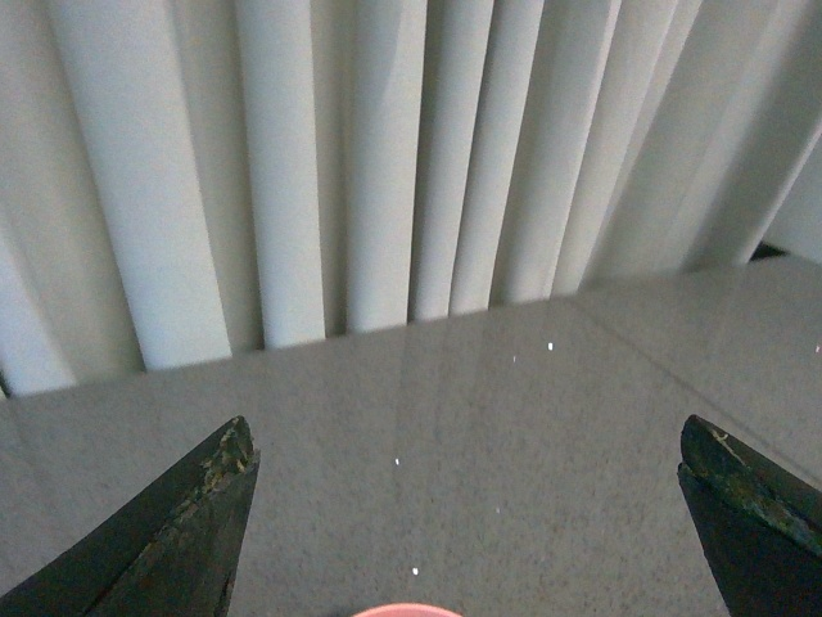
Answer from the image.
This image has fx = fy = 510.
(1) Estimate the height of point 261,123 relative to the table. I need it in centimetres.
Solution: 25.9
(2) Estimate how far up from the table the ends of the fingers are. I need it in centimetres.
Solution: 28.3
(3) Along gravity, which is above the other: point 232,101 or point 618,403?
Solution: point 232,101
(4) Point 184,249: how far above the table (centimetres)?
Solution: 14.6
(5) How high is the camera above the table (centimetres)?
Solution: 35.2
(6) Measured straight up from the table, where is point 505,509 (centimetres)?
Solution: 0.0
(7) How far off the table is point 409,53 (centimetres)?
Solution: 32.4
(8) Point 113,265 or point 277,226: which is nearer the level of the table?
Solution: point 113,265
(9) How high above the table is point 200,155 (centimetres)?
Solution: 22.9
